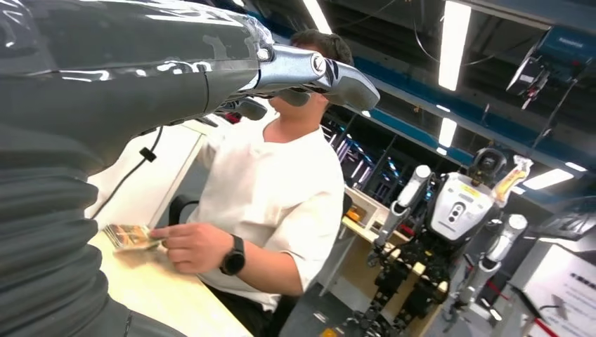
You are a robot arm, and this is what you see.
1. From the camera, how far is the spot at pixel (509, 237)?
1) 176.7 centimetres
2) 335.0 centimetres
1)
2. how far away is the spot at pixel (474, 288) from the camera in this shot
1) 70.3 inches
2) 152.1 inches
1)
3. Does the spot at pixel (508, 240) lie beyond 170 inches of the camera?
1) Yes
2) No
2)
